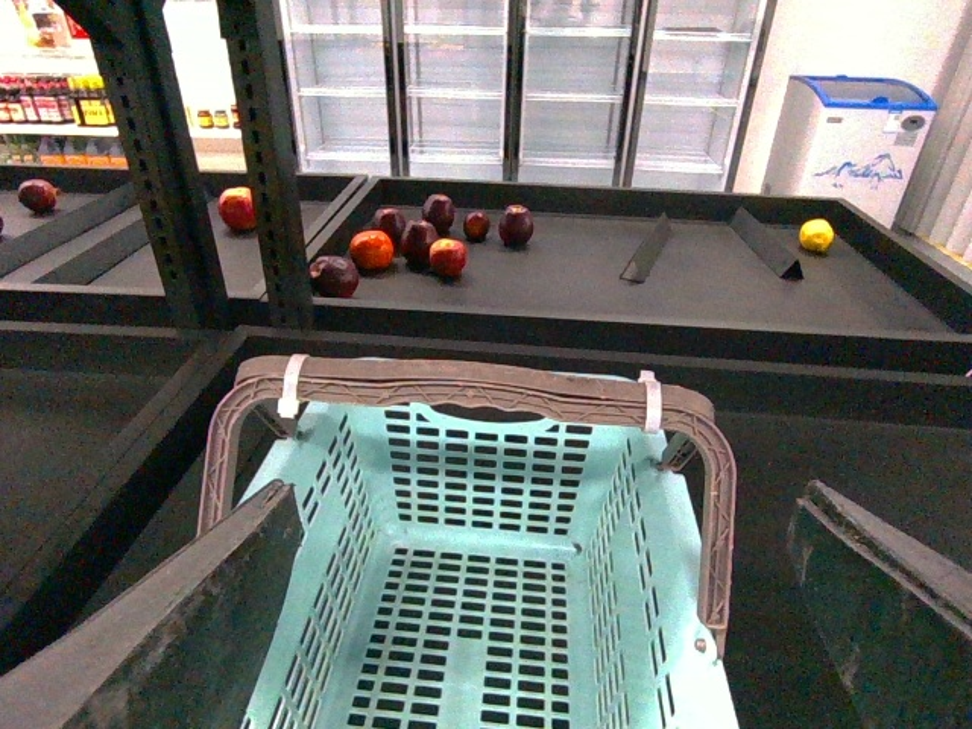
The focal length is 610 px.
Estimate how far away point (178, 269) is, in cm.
82.9
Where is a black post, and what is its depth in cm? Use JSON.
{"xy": [126, 29], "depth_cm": 67.8}
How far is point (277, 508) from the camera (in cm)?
9.0
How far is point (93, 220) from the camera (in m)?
1.472
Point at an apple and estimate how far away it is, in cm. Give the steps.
Location: (447, 254)
Edges: (448, 239), (448, 277)
Span in the image = 277 - 239 = 38 px
Physical span ~ 7.4 cm
Depth = focal length * physical span / span in the image = 610 * 7.4 / 38 = 118.8 cm
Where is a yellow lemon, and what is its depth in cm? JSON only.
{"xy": [814, 234], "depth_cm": 133.2}
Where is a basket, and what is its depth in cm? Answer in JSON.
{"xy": [497, 573], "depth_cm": 58.0}
